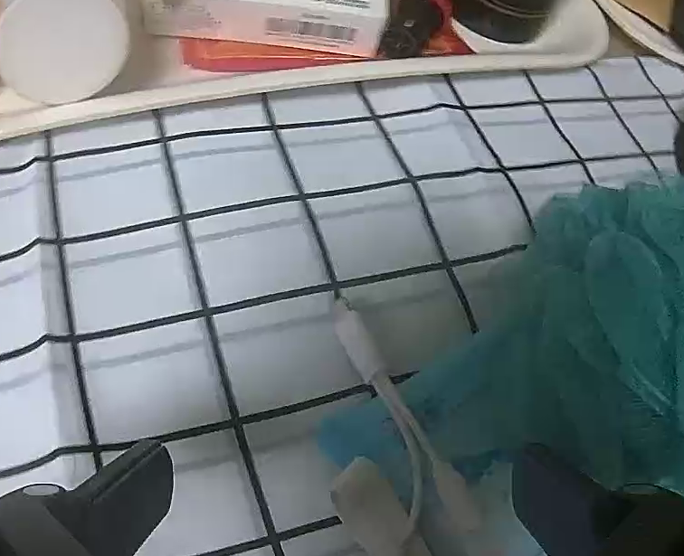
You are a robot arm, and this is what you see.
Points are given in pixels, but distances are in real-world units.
Q: distance between the point at [472, 51] and the point at [57, 181]? Approximately 21.0 centimeters.
Can you tell if the point at [57, 181] is more than 36 centimeters away from the camera? No.
distance from camera to the point at [584, 390]? Approximately 17.0 centimeters.
camera to the point at [373, 413] distance pls Approximately 21.2 centimeters.
